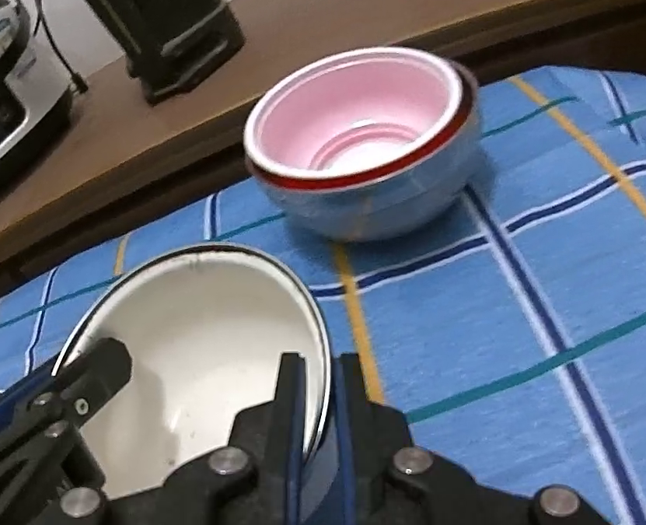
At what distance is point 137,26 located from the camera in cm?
34.4

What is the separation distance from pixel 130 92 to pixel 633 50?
0.515 metres

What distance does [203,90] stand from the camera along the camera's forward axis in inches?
15.03

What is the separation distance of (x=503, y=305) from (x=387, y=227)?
0.216 ft

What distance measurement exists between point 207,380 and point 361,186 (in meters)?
0.100

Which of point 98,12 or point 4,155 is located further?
point 4,155

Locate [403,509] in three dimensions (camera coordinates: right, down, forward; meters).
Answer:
(0.013, 0.041, 0.071)

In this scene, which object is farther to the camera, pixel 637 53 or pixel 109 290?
pixel 637 53

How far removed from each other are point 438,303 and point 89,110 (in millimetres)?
476

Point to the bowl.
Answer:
(204,355)

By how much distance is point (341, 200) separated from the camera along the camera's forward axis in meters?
0.207

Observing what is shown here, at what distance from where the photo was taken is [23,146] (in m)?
0.416

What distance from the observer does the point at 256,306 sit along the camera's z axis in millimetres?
158

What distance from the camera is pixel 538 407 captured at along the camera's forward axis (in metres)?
0.168

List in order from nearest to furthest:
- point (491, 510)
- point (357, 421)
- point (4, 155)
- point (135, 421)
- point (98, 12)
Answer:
point (491, 510) → point (357, 421) → point (135, 421) → point (98, 12) → point (4, 155)

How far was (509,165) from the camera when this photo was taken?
10.14 inches

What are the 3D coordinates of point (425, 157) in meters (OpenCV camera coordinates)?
(0.044, -0.044, 0.196)

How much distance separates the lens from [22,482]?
0.254ft
